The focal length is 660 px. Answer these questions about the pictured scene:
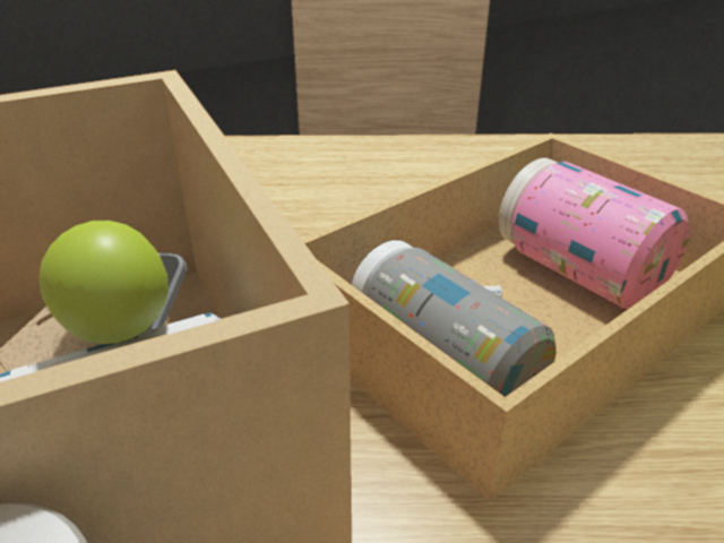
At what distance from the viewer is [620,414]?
1.412 feet

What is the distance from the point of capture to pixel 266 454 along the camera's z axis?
0.910 ft

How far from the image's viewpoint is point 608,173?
1.886 ft

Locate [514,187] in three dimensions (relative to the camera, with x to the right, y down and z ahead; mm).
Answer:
(125, -69, 538)

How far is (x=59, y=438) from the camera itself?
22.6 centimetres

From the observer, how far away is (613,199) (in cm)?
49.0

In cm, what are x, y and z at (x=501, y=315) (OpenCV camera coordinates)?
(8.6, 2.7, 40.2)

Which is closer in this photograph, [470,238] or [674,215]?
[674,215]

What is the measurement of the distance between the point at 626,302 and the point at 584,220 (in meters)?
0.069

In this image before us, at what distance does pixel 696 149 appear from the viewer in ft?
2.495

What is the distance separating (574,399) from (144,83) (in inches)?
13.88

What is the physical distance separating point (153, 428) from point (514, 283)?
366 millimetres

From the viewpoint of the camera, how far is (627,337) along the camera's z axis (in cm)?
40.2

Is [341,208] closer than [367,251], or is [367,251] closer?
[367,251]

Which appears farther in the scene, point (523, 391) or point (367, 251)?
point (367, 251)

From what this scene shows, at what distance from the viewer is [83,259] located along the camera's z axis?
305mm

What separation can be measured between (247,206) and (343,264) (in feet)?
0.616
